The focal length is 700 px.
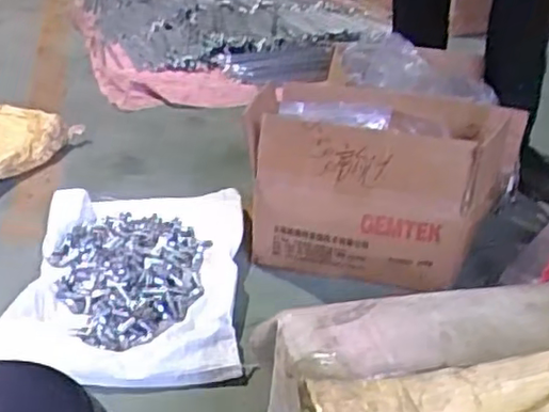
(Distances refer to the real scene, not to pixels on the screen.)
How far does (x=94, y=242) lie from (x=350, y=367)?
2.668 feet

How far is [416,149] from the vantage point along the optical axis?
1151 mm

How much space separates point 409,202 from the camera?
1141 mm

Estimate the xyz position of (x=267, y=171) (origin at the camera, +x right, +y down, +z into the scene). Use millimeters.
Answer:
(-12, -57, 1155)

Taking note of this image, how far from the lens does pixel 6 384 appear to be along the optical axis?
340mm

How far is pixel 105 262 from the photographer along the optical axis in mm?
1168

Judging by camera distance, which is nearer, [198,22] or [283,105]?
[283,105]

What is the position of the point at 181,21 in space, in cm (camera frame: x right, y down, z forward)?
(-37.5, -74.4, 281.8)

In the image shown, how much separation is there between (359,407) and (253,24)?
242.3cm

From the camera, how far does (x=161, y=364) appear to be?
0.960 m

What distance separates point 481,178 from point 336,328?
0.627 m

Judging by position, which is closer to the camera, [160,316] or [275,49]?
[160,316]

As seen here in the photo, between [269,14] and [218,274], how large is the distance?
1801mm

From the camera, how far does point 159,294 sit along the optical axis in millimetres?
1097

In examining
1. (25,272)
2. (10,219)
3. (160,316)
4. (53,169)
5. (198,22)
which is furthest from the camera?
(198,22)

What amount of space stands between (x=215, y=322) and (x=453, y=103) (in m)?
0.618

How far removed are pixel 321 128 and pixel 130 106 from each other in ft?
3.433

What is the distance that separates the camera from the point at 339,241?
116.5 centimetres

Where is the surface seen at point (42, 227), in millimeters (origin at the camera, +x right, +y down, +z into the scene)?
(-441, 41, 1317)

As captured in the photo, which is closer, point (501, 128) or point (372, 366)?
point (372, 366)

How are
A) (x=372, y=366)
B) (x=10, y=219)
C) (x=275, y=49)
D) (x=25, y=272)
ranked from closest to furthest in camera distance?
(x=372, y=366)
(x=25, y=272)
(x=10, y=219)
(x=275, y=49)

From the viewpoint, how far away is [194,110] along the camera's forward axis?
192.0cm

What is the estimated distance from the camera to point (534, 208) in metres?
1.460
